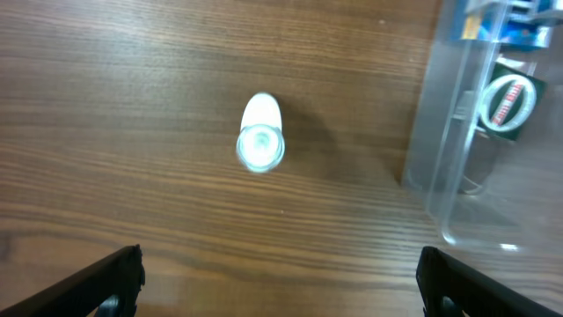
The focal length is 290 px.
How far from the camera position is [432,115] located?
314mm

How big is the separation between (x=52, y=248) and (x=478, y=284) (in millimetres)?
434

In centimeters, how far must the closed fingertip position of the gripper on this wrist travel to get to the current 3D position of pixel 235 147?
23.4

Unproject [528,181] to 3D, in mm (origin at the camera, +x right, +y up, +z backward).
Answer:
(292, -27, -336)

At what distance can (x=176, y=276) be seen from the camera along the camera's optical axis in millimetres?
356

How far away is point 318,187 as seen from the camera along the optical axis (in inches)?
13.10

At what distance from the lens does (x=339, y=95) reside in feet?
1.010

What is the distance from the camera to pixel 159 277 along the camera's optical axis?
0.356 m

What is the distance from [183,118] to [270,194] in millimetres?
128

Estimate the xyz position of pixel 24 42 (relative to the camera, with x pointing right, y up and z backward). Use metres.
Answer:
(-0.263, 0.119, -0.288)

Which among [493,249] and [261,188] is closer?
[261,188]

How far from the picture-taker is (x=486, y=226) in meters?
0.349

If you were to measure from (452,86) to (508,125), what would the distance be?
0.068 meters

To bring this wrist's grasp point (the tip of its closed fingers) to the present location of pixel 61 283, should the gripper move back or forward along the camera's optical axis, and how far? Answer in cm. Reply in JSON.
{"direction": "back", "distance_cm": 2.7}

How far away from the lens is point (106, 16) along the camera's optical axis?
0.933 ft

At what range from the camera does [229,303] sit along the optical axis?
1.208 ft

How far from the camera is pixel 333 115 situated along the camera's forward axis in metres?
0.313

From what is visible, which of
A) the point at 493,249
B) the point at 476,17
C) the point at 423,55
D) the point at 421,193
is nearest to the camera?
the point at 476,17

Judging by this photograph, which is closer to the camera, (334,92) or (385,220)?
(334,92)

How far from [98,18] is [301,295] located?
38.9 centimetres

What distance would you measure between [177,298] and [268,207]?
17.3 cm

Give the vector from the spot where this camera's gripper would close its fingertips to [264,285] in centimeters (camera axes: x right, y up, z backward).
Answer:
(-2.2, -12.7, -26.8)

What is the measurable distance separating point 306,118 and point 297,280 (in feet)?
0.672

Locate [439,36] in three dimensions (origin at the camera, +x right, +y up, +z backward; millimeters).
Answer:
(163, 128, -295)

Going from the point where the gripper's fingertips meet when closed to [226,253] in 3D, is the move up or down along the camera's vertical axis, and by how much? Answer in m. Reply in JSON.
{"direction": "down", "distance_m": 0.081}

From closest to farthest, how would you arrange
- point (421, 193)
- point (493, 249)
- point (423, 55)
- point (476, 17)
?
point (476, 17) < point (423, 55) < point (421, 193) < point (493, 249)

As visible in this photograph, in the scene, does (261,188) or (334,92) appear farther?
(261,188)
